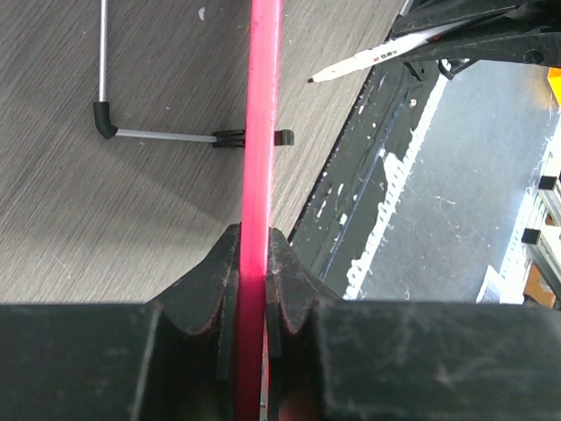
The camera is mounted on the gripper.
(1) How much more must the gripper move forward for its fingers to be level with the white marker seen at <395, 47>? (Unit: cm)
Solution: 14.7 centimetres
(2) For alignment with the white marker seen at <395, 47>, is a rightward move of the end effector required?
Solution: yes
